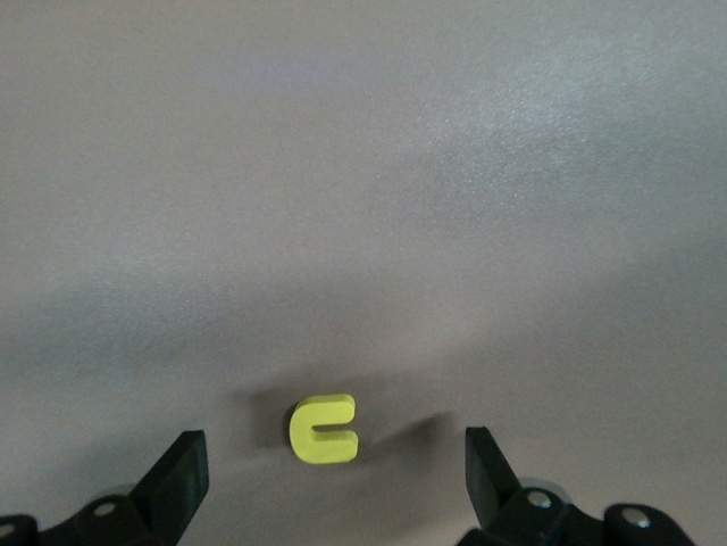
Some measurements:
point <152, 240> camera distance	159 millimetres
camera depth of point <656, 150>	157 millimetres
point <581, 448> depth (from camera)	167 millimetres
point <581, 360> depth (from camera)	164 millimetres
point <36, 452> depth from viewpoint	167 millimetres
